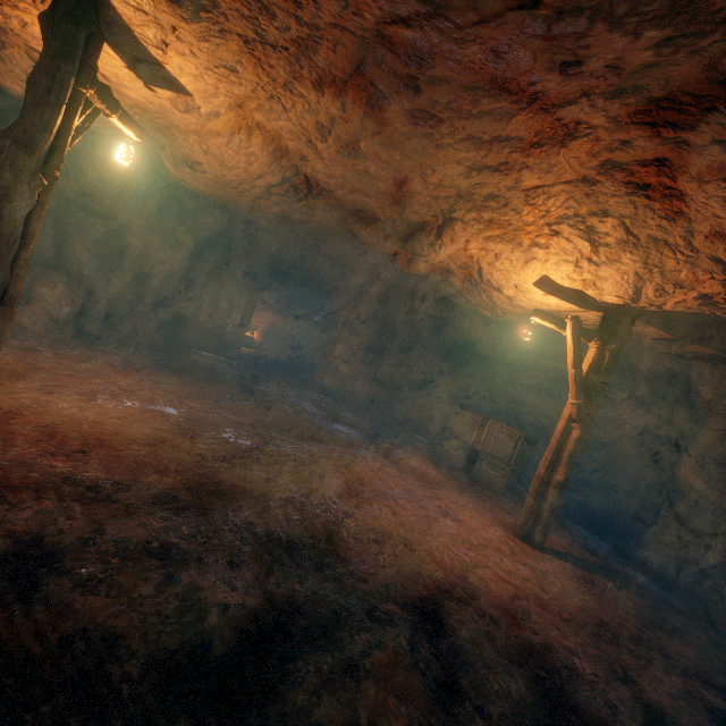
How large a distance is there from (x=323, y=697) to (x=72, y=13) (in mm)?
6590

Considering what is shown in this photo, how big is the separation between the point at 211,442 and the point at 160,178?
787 centimetres

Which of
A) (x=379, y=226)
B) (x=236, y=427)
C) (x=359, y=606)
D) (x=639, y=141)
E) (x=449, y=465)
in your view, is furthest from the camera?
(x=449, y=465)

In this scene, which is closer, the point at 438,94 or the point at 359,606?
the point at 359,606

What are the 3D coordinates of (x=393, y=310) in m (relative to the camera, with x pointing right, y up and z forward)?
(1.22, 2.14, 14.73)

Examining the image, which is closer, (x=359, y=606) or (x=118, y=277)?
(x=359, y=606)

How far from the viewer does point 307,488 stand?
5469 mm

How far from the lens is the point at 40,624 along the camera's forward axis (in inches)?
87.9

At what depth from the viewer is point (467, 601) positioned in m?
4.31

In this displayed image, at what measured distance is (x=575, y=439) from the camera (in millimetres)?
6723

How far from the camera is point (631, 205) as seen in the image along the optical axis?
4625mm

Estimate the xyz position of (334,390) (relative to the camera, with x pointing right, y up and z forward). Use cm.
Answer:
(-117, -113, 1472)

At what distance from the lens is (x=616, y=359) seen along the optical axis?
22.1 ft

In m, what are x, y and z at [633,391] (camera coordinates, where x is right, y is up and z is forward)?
(7.83, -0.84, 10.51)

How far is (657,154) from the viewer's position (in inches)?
154

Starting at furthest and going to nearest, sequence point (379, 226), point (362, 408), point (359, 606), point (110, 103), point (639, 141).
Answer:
point (362, 408) > point (379, 226) > point (110, 103) > point (639, 141) > point (359, 606)

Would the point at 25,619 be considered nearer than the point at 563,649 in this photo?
Yes

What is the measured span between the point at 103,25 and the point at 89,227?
23.5 ft

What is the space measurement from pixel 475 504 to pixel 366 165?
7.17 metres

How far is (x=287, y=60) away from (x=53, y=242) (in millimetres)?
8896

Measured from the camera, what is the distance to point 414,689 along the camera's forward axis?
273cm

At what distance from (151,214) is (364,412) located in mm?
9584

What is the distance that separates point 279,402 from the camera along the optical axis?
392 inches
